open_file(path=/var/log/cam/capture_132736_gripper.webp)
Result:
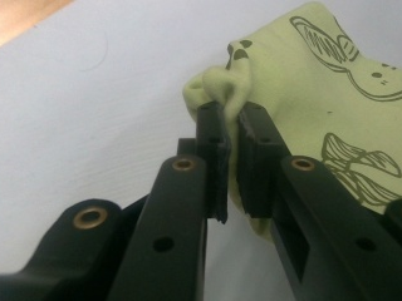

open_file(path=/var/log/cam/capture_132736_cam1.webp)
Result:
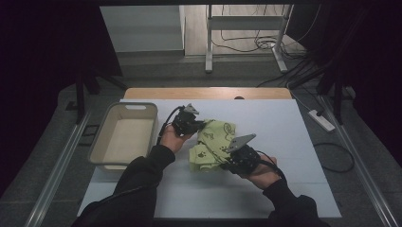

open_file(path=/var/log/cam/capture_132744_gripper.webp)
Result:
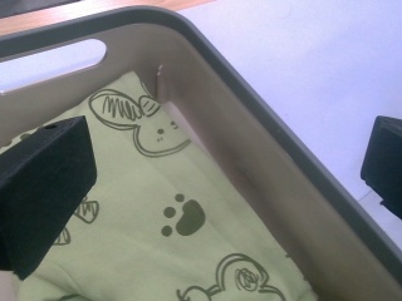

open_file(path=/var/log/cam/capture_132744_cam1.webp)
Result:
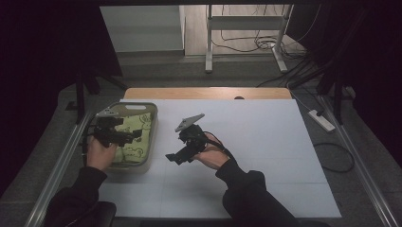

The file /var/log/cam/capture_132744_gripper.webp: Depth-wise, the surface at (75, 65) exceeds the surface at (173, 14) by 8.6 cm.
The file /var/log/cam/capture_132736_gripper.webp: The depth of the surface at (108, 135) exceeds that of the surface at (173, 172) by 10.0 cm.
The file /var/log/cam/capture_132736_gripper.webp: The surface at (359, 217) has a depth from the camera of 5.9 cm.
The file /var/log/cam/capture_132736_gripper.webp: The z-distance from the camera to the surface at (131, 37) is 22.0 cm.
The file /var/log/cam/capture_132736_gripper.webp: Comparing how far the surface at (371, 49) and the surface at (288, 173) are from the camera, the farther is the surface at (371, 49).
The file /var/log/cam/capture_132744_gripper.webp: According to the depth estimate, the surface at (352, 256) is 13.7 cm from the camera.
